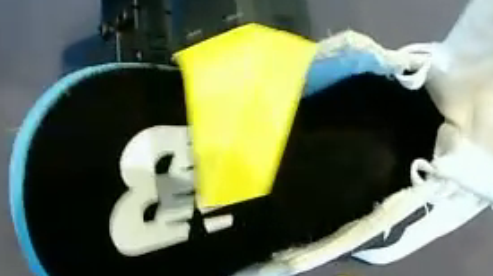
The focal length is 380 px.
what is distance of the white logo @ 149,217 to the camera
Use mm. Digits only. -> 82
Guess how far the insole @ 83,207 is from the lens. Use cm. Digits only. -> 7.1
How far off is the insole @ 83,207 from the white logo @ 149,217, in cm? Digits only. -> 1.6
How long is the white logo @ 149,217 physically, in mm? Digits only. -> 27
